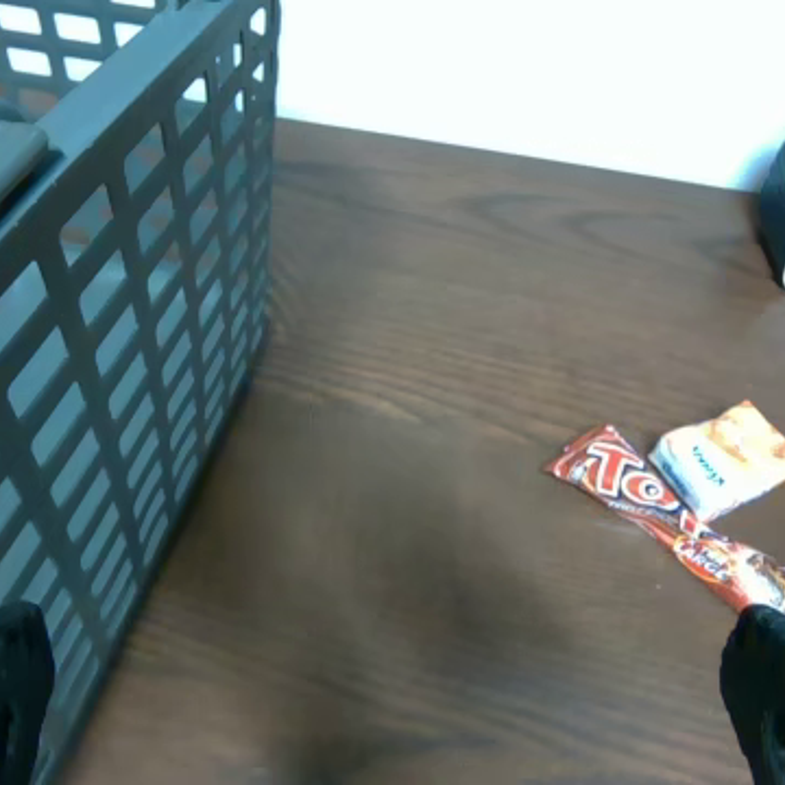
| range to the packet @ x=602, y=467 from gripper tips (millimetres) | 340 |
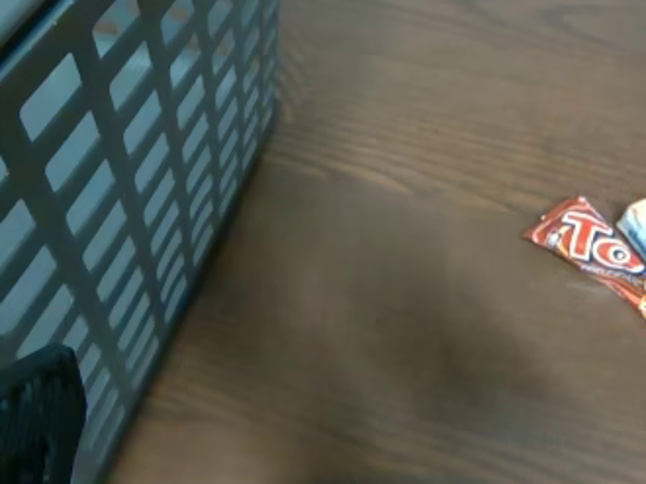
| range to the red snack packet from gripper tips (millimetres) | 342 |
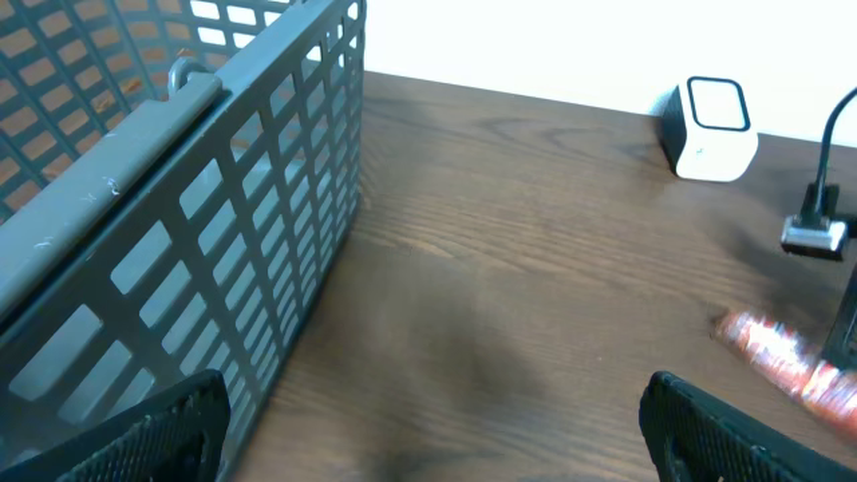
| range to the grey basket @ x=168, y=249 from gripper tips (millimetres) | 116 |
